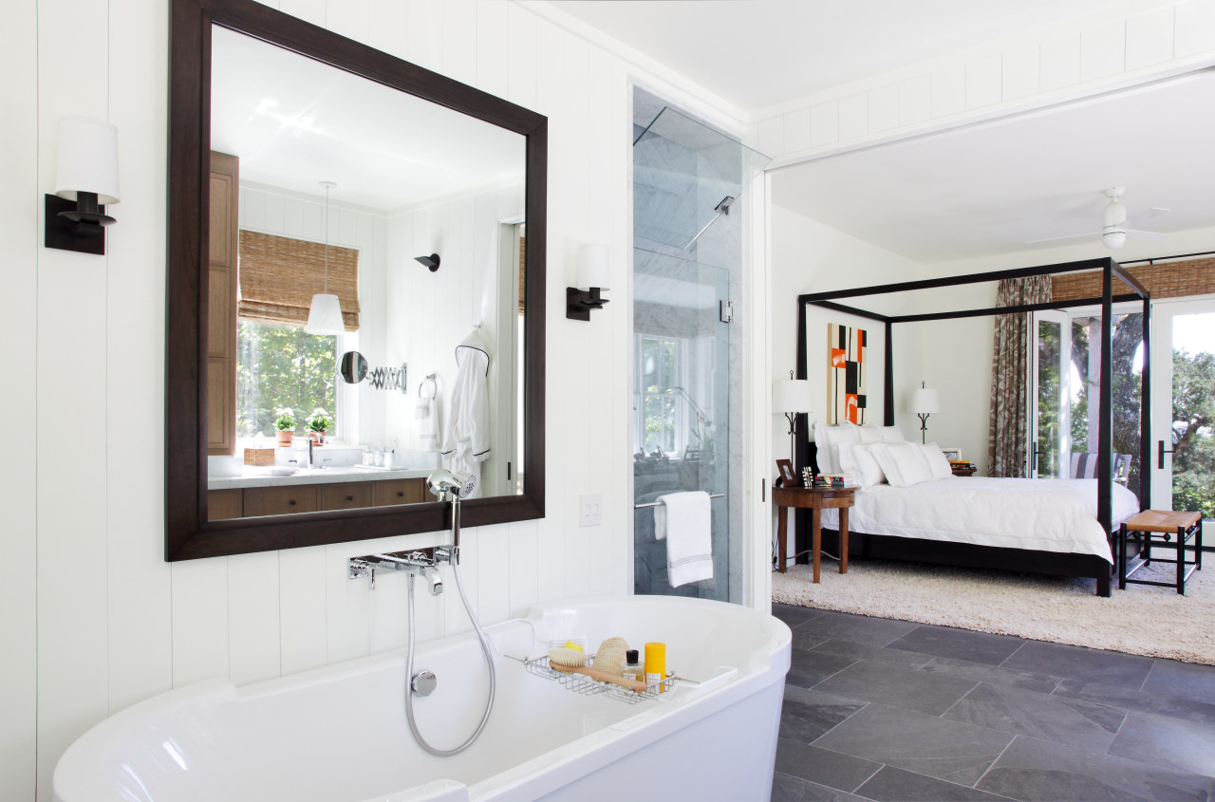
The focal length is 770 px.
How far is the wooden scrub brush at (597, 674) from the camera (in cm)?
202.7
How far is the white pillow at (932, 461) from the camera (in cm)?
634.4
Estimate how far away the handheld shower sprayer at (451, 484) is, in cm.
222.9
